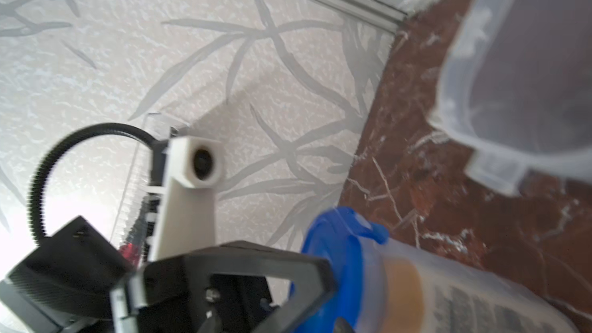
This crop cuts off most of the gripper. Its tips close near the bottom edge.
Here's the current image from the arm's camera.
Query: Before grasping, in my camera's picture, do I need to go up or down to point straight at the gold cap seen at (479,332)?
(A) down (B) up
Result: A
Query: Left or right of the gripper: the gold cap seen at (479,332)?
(A) right (B) left
Result: A
Query: how far do the fingers have to go forward to get to the gold cap seen at (479,332)
(A) 0.5in (B) 0.3in (C) 1.0in
Result: C
